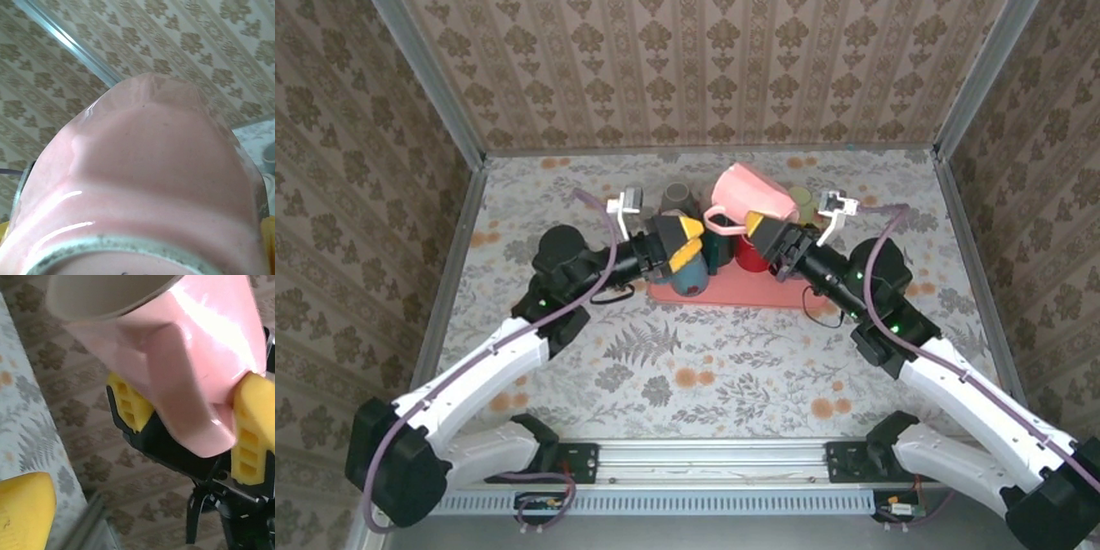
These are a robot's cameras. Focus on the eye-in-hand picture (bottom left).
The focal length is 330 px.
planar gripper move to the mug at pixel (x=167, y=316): 8 mm to the left, then 38 mm up.
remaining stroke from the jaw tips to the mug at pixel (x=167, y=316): 40 mm.
